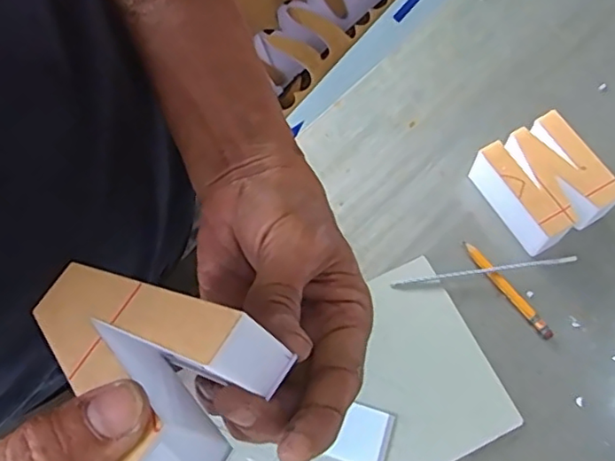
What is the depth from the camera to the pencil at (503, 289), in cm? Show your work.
Edges: (464, 242), (551, 337)
Actual size across the line of sight ≈ 9.7 cm
Size in the image = √((551 − 464)² + (337 − 242)²) = 129 px
Focal length ≈ 600 px
Depth = focal length × actual size ÷ size in the image = 600 × 9.7 ÷ 129 = 45.1 cm
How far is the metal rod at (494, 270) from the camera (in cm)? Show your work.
Edges: (390, 286), (576, 257)
Actual size across the line of sight ≈ 14.2 cm
Size in the image = √((576 − 390)² + (286 − 257)²) = 188 px
Depth = focal length × actual size ÷ size in the image = 600 × 14.2 ÷ 188 = 45.3 cm
